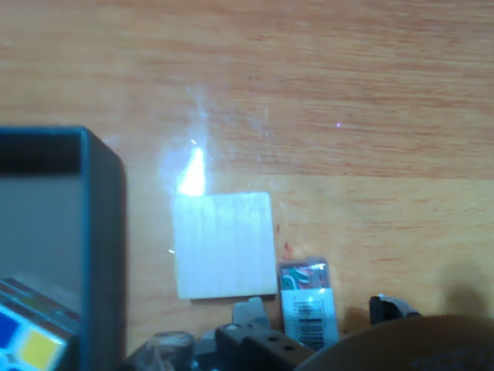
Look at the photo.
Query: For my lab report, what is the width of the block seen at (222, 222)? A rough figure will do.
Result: ~5cm
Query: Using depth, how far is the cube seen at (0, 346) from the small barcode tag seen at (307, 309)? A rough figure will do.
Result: ~14cm
